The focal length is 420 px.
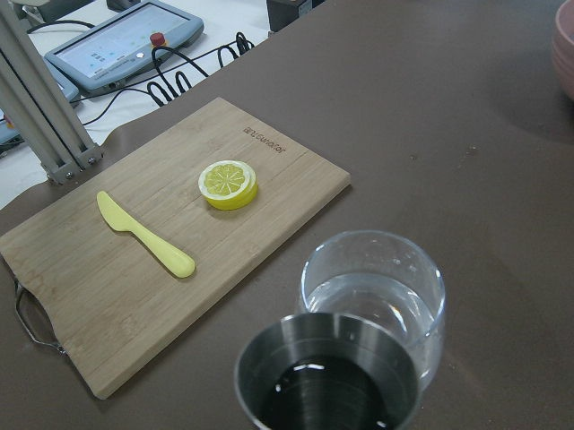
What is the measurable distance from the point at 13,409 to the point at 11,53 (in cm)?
33.9

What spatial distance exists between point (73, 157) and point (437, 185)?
1.444ft

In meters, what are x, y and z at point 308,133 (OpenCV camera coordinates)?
(0.027, -0.110, 0.543)

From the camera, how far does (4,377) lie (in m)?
0.380

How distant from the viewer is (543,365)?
33.8 cm

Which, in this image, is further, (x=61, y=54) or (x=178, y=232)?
(x=61, y=54)

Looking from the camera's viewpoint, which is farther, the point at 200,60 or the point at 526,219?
the point at 200,60

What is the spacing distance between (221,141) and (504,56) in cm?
42.4

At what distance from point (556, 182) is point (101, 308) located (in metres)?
0.488

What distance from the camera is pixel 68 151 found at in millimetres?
513

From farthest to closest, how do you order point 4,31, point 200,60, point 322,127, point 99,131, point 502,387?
1. point 200,60
2. point 99,131
3. point 322,127
4. point 4,31
5. point 502,387

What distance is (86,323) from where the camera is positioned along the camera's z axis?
15.27 inches

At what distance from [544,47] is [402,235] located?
0.408 metres

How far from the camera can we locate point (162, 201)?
1.553ft

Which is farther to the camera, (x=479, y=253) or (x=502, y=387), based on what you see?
(x=479, y=253)

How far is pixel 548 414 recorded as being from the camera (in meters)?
0.316

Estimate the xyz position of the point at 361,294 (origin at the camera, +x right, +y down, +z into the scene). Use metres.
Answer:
(0.040, 0.042, 0.226)

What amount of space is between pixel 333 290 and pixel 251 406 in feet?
0.236

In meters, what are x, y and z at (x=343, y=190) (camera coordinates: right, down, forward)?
(0.065, -0.031, 0.477)

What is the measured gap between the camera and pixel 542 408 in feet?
1.048

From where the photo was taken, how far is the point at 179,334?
1.275ft

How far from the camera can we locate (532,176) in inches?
18.13

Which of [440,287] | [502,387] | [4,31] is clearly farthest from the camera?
[4,31]
